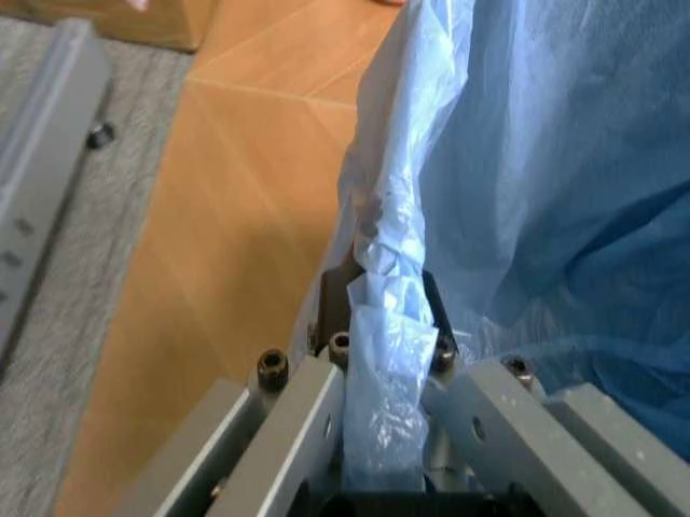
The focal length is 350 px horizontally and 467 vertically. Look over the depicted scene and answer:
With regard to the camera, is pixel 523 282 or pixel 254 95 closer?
pixel 523 282

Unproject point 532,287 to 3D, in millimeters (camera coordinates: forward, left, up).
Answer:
(237, -130, -14)

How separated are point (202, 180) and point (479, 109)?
16.39 inches

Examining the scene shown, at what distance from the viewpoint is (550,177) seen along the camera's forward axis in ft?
0.657

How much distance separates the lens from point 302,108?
0.562m

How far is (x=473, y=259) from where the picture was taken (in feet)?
0.758

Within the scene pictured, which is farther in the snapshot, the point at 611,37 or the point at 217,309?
the point at 217,309

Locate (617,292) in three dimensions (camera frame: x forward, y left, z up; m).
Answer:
(0.207, -0.166, -0.015)

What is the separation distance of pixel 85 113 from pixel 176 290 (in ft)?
0.714

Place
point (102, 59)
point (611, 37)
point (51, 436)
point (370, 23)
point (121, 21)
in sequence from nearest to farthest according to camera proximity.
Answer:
1. point (611, 37)
2. point (51, 436)
3. point (102, 59)
4. point (121, 21)
5. point (370, 23)

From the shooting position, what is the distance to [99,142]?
49.5cm

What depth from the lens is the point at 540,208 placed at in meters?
0.212

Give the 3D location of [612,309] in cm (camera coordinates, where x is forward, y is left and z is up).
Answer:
(21.1, -16.6, -2.3)

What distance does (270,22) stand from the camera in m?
0.622

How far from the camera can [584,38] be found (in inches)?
6.39

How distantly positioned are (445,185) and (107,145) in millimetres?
505

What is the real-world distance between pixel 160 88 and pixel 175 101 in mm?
32

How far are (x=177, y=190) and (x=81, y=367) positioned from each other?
202 millimetres

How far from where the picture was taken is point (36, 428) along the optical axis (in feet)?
1.210

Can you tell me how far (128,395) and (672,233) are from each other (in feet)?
1.588

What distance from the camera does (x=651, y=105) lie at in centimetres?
16.5

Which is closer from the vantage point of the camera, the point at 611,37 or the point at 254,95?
the point at 611,37

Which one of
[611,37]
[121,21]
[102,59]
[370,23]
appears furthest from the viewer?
[370,23]
